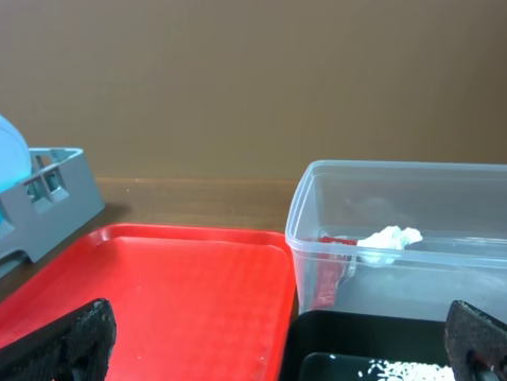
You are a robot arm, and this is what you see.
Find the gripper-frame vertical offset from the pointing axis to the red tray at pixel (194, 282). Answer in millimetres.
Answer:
Down 186mm
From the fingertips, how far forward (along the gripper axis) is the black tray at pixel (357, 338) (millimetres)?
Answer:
140mm
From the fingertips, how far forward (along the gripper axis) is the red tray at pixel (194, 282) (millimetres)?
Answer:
238mm
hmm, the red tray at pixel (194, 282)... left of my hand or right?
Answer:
Left
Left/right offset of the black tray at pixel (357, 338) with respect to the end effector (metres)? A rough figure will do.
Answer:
Right 0.06m
